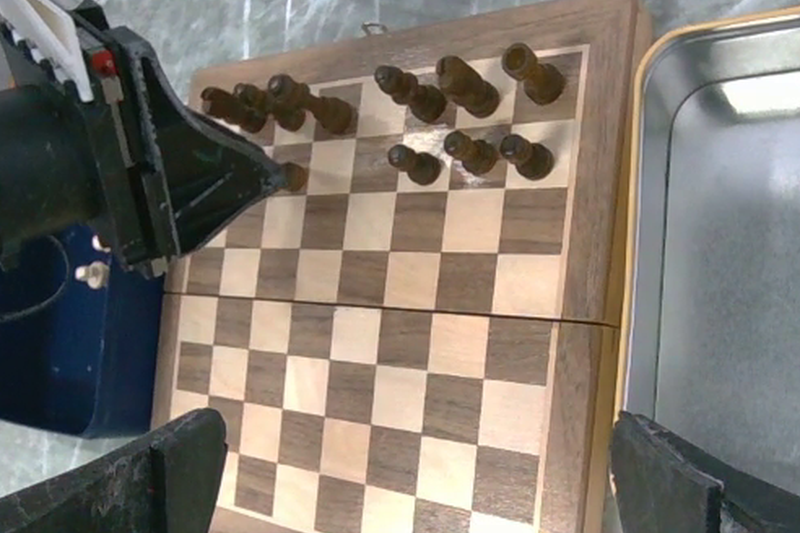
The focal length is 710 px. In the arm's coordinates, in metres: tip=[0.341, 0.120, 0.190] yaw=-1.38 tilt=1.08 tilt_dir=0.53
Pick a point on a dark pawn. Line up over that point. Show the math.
Dark pawn: pixel (413, 163)
Where the gripper would land: (655, 424)
Error right in the picture ~ -0.096 m
Error up in the picture ~ 0.120 m
Picture right, in the arm's axes = (cos(yaw), sin(yaw)) = (cos(-1.38), sin(-1.38)) = (0.190, -0.982)
Picture up, in the arm's axes = (-sin(yaw), cos(yaw)) = (0.982, 0.190)
Move = error right * picture right + error up * picture up = -0.096 * (0.190, -0.982) + 0.120 * (0.982, 0.190) = (0.100, 0.117) m
New position = tip + move = (0.341, 0.120) + (0.100, 0.117) = (0.441, 0.237) m
Length of the move = sqrt(0.100**2 + 0.117**2) = 0.154 m
Lined up to begin with (within 0.02 m)? 0.154 >= 0.02, so no
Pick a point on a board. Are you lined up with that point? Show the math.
Board: pixel (394, 309)
Where the gripper would land: (655, 424)
Error right in the picture ~ -0.120 m
Error up in the picture ~ 0.056 m
Picture right, in the arm's axes = (cos(yaw), sin(yaw)) = (cos(-1.38), sin(-1.38)) = (0.190, -0.982)
Picture up, in the arm's axes = (-sin(yaw), cos(yaw)) = (0.982, 0.190)
Move = error right * picture right + error up * picture up = -0.120 * (0.190, -0.982) + 0.056 * (0.982, 0.190) = (0.032, 0.128) m
New position = tip + move = (0.341, 0.120) + (0.032, 0.128) = (0.373, 0.248) m
Length of the move = sqrt(0.032**2 + 0.128**2) = 0.132 m
Lined up (within 0.02 m)? 0.132 >= 0.02, so no
